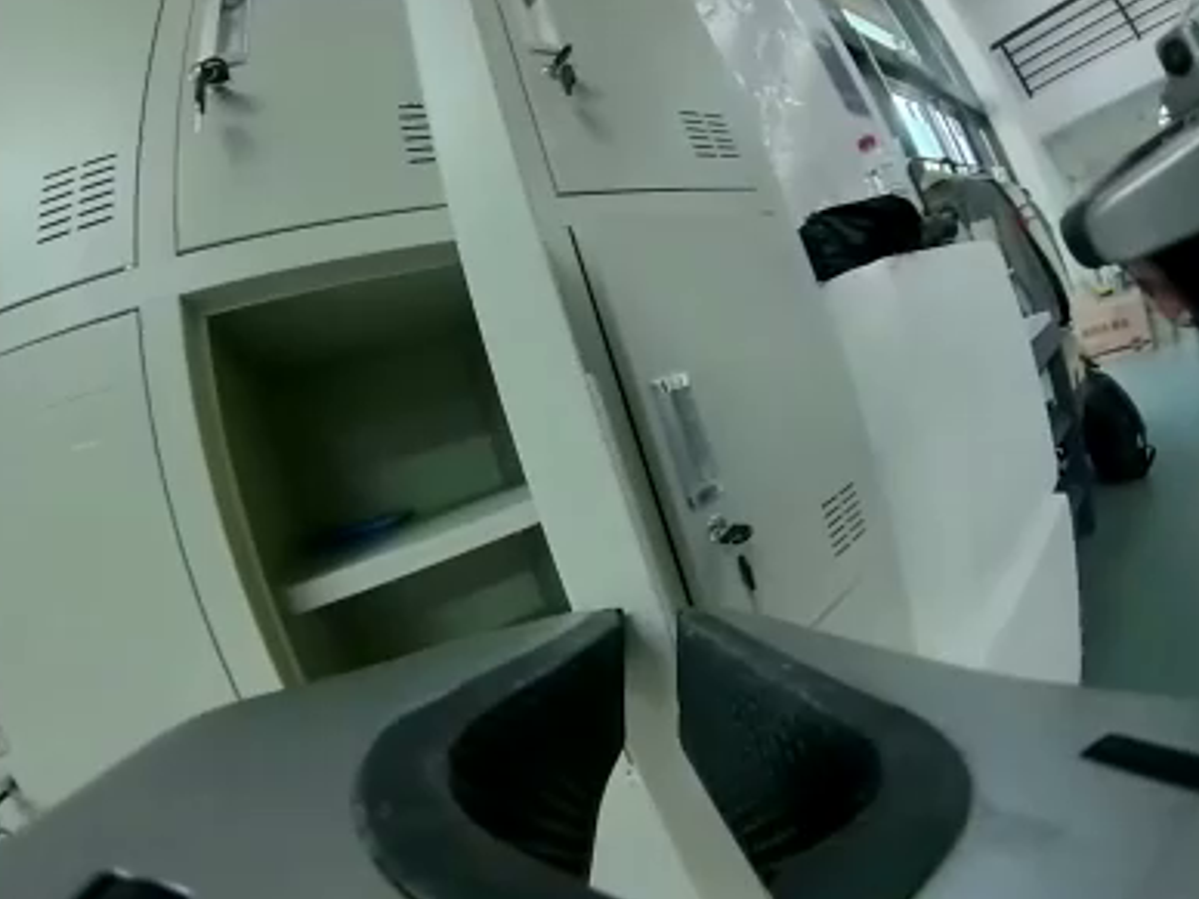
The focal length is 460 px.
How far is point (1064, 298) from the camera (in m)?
1.598
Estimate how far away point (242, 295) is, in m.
0.266
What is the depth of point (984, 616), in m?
0.536
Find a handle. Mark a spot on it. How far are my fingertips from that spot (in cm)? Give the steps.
Where the fingertips would meet: at (683, 599), depth ≈ 11.0 cm
Handle: at (684, 427), depth ≈ 40.7 cm
Forward = object depth − fingertip depth = 40.7 − 11.0 = 29.7 cm
Right of the fingertips ≈ 2.1 cm
Down from the fingertips ≈ -1.6 cm
Straight-line distance = √(forward² + right² + down²) = √(29.7² + 2.1² + (-1.6)²) = 29.8 cm
